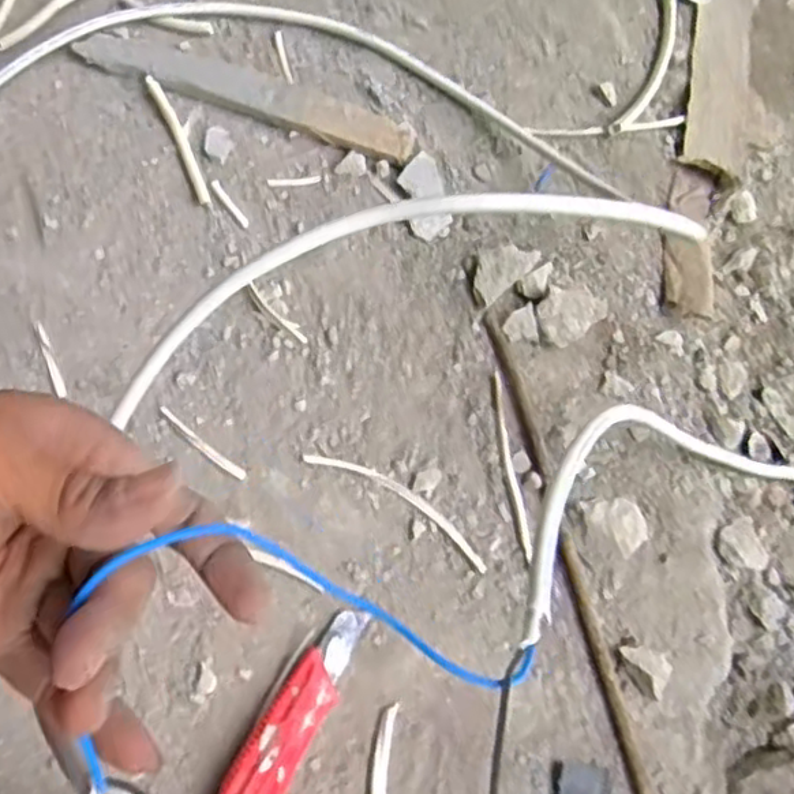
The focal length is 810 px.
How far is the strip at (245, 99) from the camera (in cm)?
59.7
